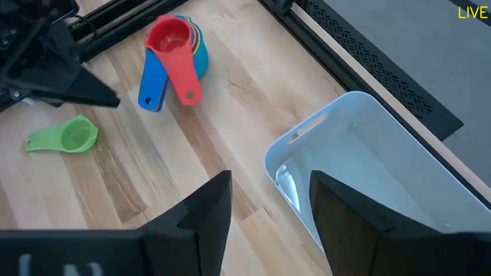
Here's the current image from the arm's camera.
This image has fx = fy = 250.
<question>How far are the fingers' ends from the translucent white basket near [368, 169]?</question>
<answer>approximately 9.8 inches</answer>
